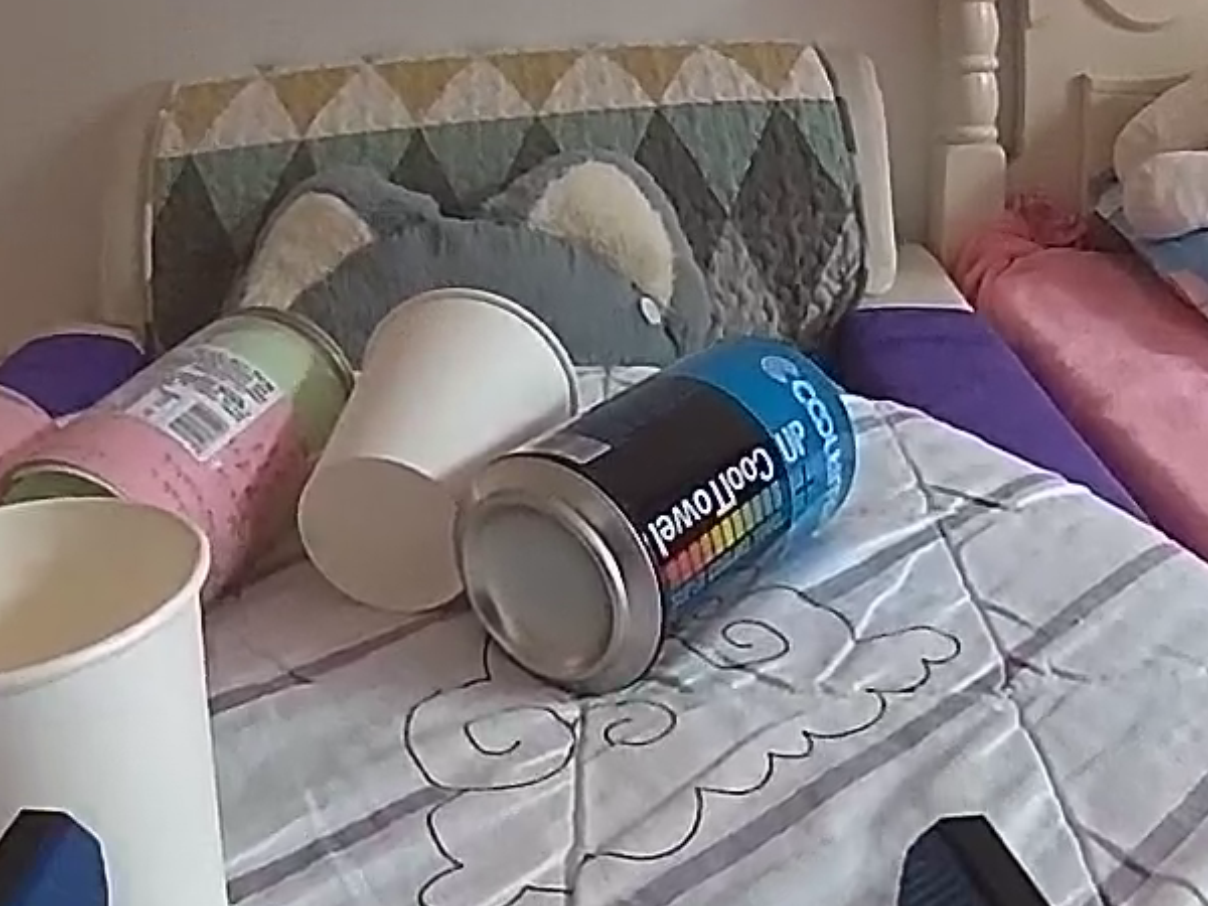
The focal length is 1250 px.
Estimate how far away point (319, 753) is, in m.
0.29
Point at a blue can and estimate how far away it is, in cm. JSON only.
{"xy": [659, 512], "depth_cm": 29.0}
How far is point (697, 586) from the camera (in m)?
0.30
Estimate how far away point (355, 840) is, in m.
0.26
